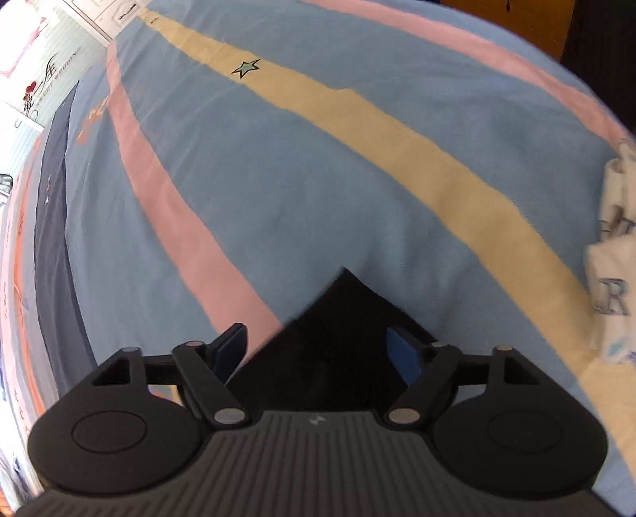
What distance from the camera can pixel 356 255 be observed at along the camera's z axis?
174 mm

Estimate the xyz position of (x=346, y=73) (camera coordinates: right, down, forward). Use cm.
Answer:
(2.3, -15.5, 21.3)

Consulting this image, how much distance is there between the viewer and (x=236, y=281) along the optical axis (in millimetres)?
197

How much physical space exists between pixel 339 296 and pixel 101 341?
9.94 inches

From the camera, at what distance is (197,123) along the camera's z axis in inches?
10.22

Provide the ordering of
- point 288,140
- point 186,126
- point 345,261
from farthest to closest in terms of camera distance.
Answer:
point 186,126 > point 288,140 > point 345,261

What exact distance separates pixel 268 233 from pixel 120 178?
0.773 feet

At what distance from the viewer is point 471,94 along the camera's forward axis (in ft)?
0.564

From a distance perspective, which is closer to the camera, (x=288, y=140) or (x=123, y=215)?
(x=288, y=140)

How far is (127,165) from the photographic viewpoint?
289 millimetres

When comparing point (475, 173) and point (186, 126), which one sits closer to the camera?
point (475, 173)

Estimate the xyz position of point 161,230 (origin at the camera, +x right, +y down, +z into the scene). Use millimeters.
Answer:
(-140, -25, 236)

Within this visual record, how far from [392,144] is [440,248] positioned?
7.8 cm

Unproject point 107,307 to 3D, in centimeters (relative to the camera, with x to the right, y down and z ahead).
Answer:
(-21.5, 4.9, 24.2)

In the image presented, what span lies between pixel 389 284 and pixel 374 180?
0.220ft

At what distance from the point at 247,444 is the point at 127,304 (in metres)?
0.245

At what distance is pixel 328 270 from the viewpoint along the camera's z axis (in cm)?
17.7

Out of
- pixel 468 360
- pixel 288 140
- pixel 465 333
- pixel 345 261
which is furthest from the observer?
pixel 288 140

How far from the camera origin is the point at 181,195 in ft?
0.783

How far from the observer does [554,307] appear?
0.127 meters

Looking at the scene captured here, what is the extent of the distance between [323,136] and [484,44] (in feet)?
0.556

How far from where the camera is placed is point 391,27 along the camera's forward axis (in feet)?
0.697

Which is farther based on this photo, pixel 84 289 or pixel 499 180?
pixel 84 289
